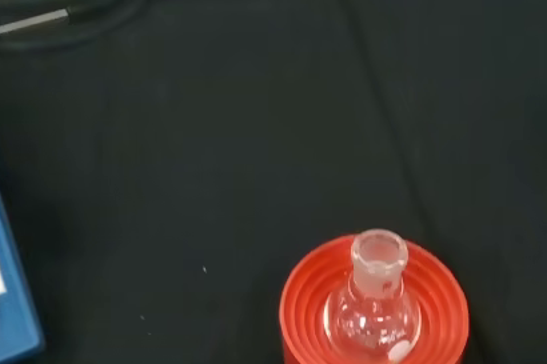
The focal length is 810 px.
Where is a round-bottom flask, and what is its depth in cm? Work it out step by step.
Pixel: (372, 311)
Opposite edges: (330, 296), (410, 296)
Span in pixels = 410 − 330 = 80 px
Actual span ≈ 4.1 cm
Depth = focal length × actual span / span in pixels = 810 × 4.1 / 80 = 41.5 cm
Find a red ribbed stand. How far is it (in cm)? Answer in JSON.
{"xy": [374, 363], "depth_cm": 40.6}
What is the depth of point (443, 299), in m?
0.420
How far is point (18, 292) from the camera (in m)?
0.447
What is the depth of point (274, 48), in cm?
63.1
